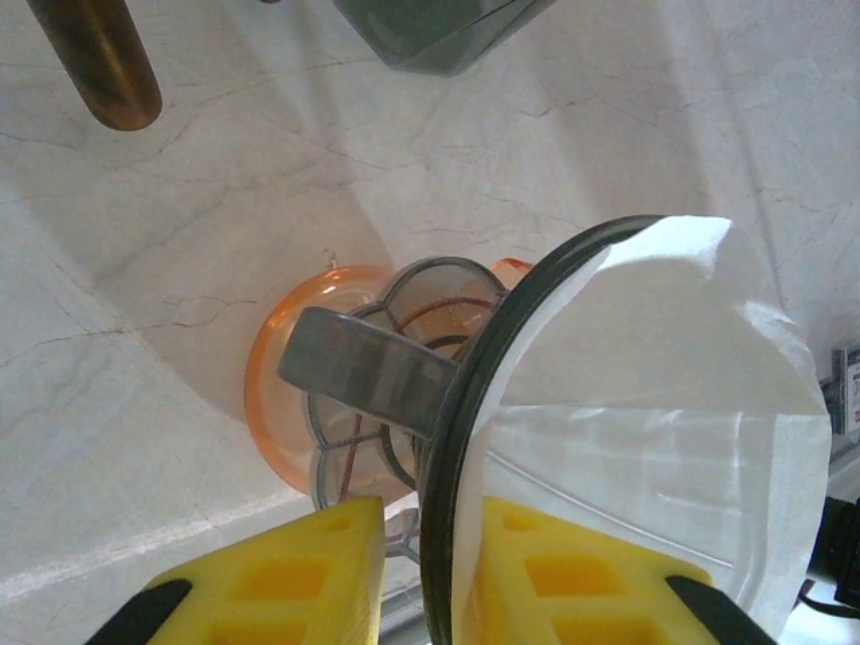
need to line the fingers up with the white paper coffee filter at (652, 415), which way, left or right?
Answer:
right
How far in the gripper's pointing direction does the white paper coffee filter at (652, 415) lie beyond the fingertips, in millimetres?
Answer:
Around 41 millimetres forward.
